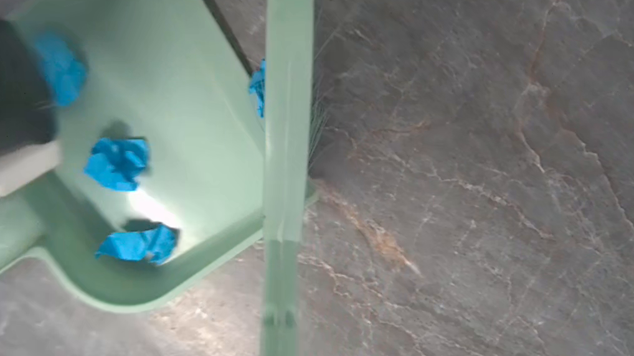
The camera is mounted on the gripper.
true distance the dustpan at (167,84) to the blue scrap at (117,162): 1.8 inches
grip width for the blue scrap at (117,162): 1.1 inches
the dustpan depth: 8.5 inches
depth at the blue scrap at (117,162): 8.6 inches
